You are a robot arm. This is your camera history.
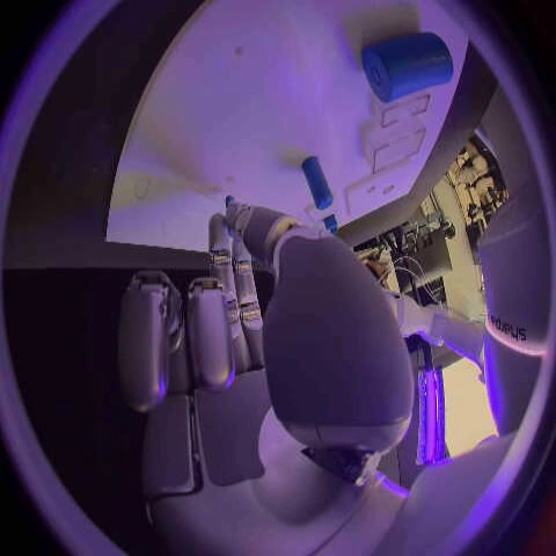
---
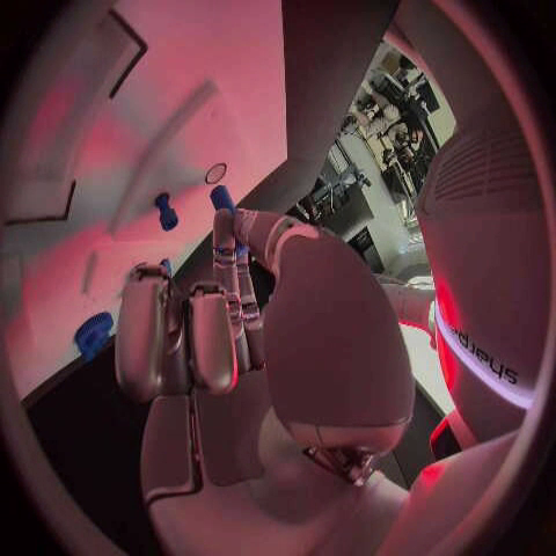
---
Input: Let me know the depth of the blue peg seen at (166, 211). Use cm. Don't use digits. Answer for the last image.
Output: Nine centimetres
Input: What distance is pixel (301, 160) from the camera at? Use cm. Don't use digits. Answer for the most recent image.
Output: Twenty-six centimetres
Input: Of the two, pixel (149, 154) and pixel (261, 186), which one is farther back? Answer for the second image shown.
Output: Pixel (261, 186)
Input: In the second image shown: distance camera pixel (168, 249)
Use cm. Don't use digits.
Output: Seventeen centimetres
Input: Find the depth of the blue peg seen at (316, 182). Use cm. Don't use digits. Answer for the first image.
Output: Twelve centimetres
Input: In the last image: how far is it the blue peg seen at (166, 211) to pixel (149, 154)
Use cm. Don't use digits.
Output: Four centimetres
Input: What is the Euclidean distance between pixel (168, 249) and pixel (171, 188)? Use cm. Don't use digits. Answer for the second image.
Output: Nine centimetres
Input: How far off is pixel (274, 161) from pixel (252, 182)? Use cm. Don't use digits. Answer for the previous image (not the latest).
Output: Three centimetres
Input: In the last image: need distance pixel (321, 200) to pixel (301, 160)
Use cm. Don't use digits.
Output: One hundred nineteen centimetres
